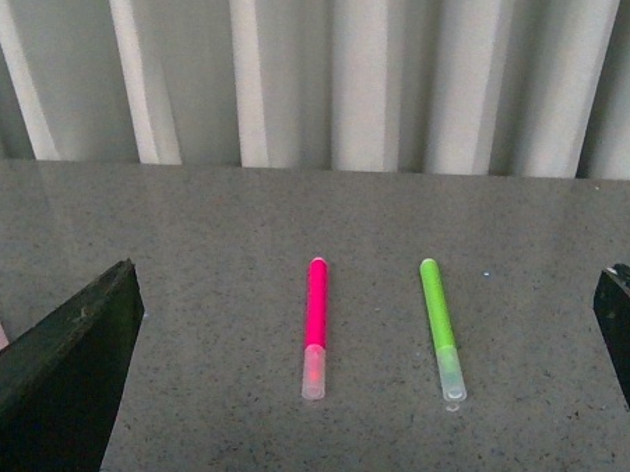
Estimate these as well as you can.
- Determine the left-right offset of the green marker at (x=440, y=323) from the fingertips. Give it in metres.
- Roughly 0.089 metres right.
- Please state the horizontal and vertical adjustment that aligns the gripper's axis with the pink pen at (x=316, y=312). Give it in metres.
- Move 0.006 metres left and 0.252 metres down.
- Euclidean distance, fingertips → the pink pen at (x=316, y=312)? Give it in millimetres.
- Looks like 346 millimetres.
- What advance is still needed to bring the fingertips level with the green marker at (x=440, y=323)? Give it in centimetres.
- Approximately 22.6 centimetres.
